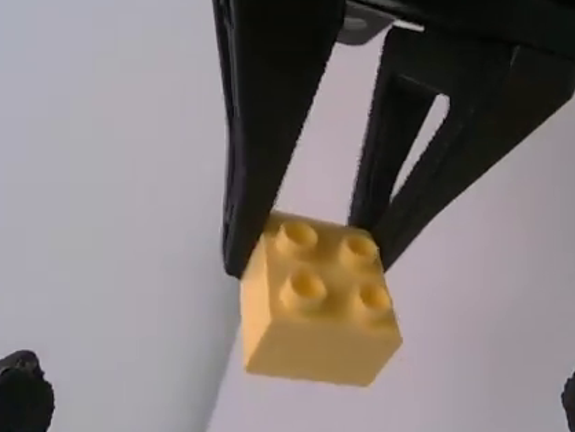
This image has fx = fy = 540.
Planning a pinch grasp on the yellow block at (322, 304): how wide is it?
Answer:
around 1.4 in
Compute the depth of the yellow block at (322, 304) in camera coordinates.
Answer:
around 4.5 in
